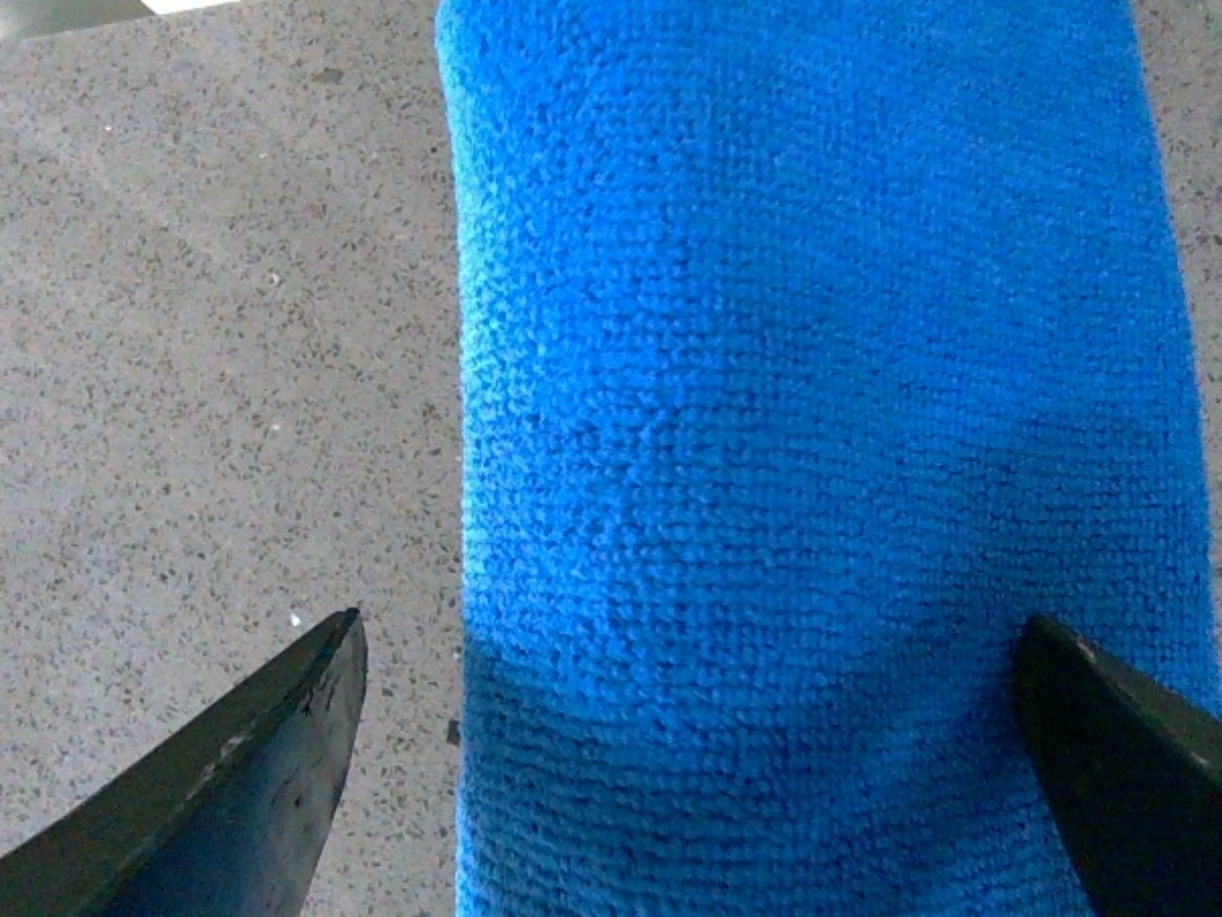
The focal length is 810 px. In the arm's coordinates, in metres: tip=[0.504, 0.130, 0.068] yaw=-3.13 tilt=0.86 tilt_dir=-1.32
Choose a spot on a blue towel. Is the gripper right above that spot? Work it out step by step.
Blue towel: pixel (826, 357)
Where the gripper would land: (679, 646)
Gap right in the image ≈ 0.019 m
Gap up in the image ≈ 0.031 m
Image right, in the arm's axes = (cos(yaw), sin(yaw)) = (cos(-3.13), sin(-3.13)) = (-1.000, -0.012)
Image up, in the arm's axes = (-sin(yaw), cos(yaw)) = (0.012, -1.000)
Move = gap right × image right + gap up × image up = 0.019 × (-1.000, -0.012) + 0.031 × (0.012, -1.000) = (-0.019, -0.031) m
Target = tip + move = (0.504, 0.130) + (-0.019, -0.031) = (0.485, 0.099) m
Length of the move = √((-0.019)² + (-0.031)²) = 0.036 m
Lined up (within 0.02 m)? 0.036 ≥ 0.02, so no
